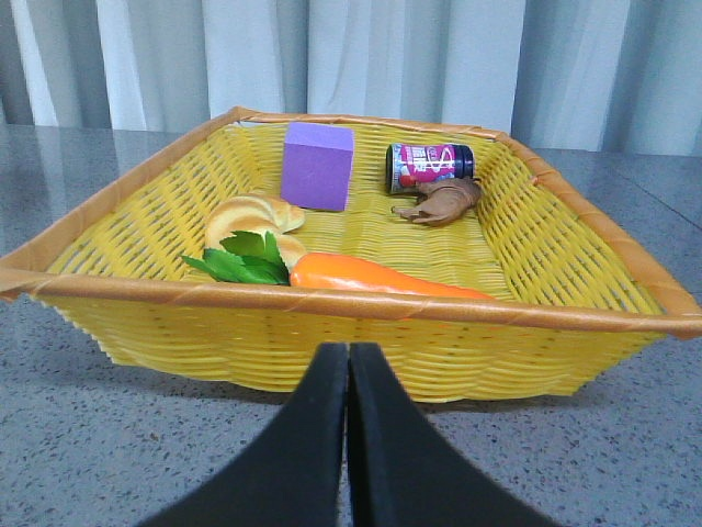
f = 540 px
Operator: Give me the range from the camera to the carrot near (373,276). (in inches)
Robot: Maybe 11.8 inches.
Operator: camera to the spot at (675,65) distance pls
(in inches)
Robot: I'd estimate 27.3 inches.
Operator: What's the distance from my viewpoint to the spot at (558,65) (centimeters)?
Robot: Somewhere near 70.0 centimeters.
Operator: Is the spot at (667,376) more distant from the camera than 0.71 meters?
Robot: no
